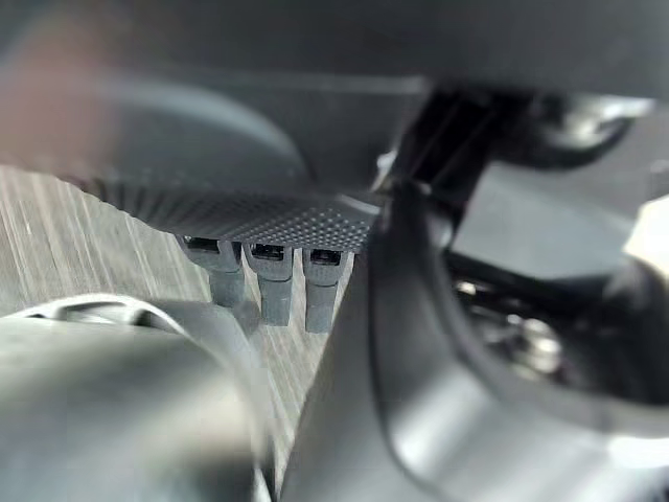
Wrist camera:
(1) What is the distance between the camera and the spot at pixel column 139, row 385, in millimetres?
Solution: 111 millimetres
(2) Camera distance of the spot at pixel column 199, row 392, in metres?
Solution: 0.123 metres
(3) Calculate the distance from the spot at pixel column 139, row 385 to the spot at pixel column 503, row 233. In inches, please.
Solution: 4.9 inches
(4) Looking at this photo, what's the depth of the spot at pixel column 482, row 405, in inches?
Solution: 1.8 inches
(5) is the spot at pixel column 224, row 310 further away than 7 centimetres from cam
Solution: Yep
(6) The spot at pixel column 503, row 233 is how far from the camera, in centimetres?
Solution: 5.3 centimetres
